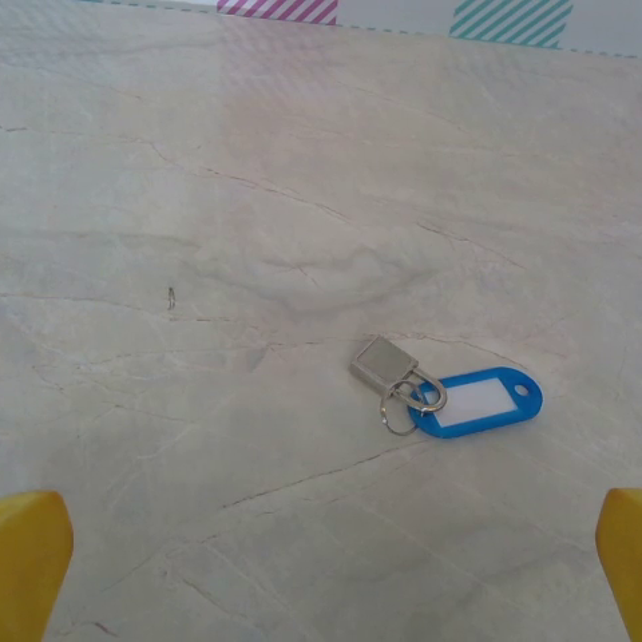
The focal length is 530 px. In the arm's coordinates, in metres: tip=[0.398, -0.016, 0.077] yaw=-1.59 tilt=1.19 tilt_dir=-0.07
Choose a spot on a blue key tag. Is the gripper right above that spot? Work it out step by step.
Blue key tag: pixel (476, 401)
Going straight down, the gripper lands at: (304, 607)
Offset right in the image ≈ 0.058 m
Offset up in the image ≈ 0.064 m
Image right, in the arm's axes = (cos(yaw), sin(yaw)) = (cos(-1.59), sin(-1.59)) = (-0.019, -1.000)
Image up, in the arm's axes = (-sin(yaw), cos(yaw)) = (1.000, -0.019)
Move = offset right × image right + offset up × image up = 0.058 × (-0.019, -1.000) + 0.064 × (1.000, -0.019) = (0.063, -0.059) m
Target = tip + move = (0.398, -0.016) + (0.063, -0.059) = (0.461, -0.075) m
Length of the move = √(0.063² + (-0.059)²) = 0.086 m
Lined up (within 0.02 m)? 0.086 ≥ 0.02, so no
